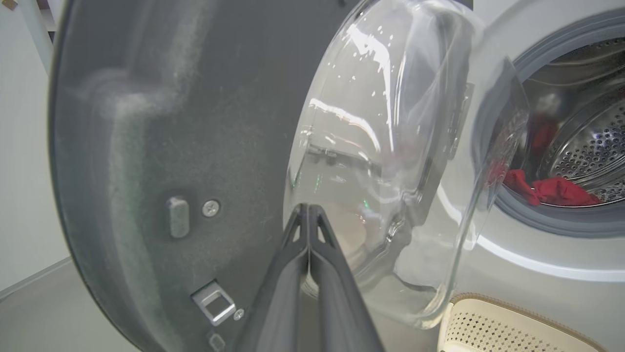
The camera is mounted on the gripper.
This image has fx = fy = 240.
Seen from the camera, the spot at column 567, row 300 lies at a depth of 39.2 cm.
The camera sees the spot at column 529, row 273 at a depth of 41.0 cm.
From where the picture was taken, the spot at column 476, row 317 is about 45.2 cm away.
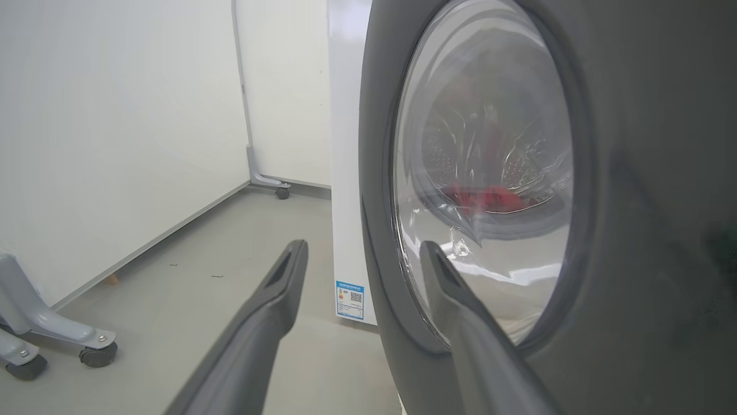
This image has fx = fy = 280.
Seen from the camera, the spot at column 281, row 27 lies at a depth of 103.0 cm.
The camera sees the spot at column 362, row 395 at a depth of 51.5 cm.
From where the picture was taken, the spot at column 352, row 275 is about 57.6 cm away.
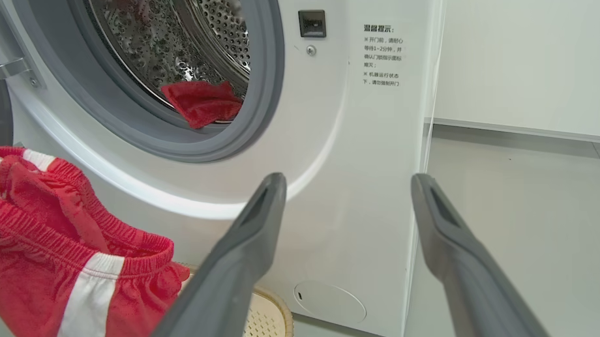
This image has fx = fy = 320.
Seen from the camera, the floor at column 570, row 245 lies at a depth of 56.2 cm.
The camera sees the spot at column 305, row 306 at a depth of 48.0 cm.
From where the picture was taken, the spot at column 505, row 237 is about 59.9 cm away.
